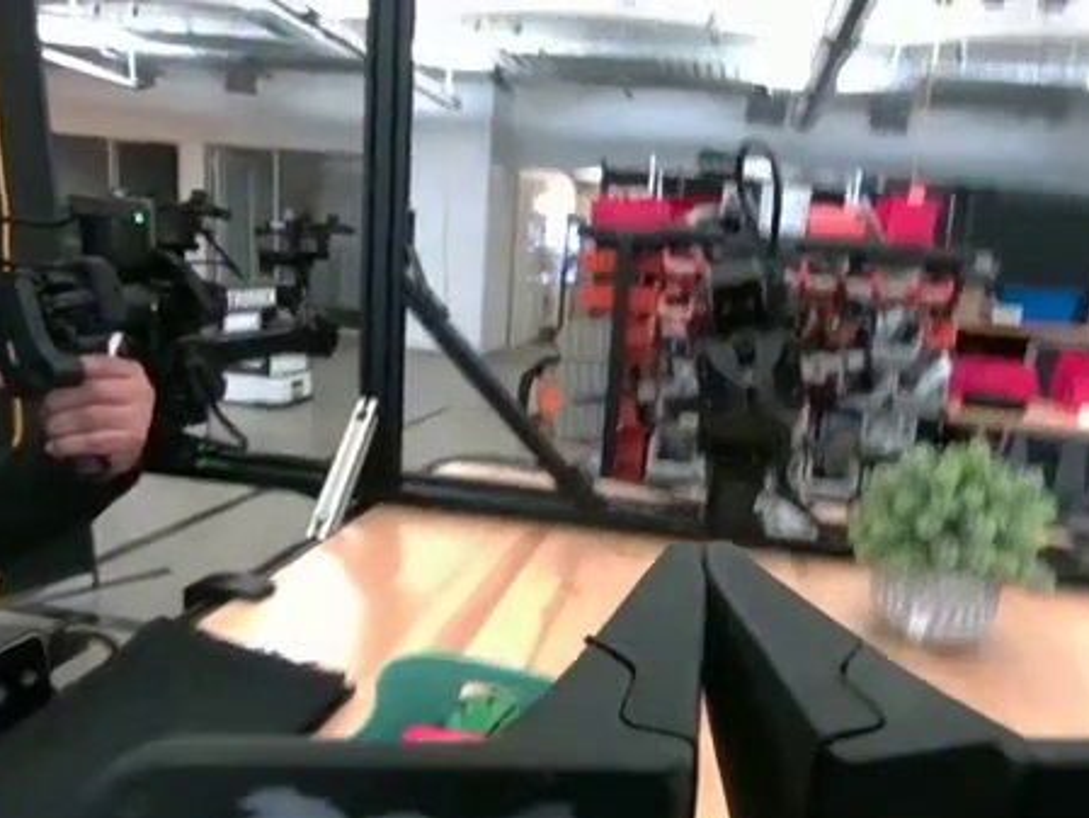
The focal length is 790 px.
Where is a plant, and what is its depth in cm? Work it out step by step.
Position in the image: (951, 510)
Opposite edges: (860, 498), (1053, 518)
Span in the image = √((1053 - 860)² + (518 - 498)²) = 194 px
True span ≈ 13.2 cm
Distance = focal length × true span / span in the image = 790 × 13.2 / 194 = 53.8 cm
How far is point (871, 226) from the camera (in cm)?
210.6
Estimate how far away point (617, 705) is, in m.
0.061
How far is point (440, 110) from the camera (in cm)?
461.5
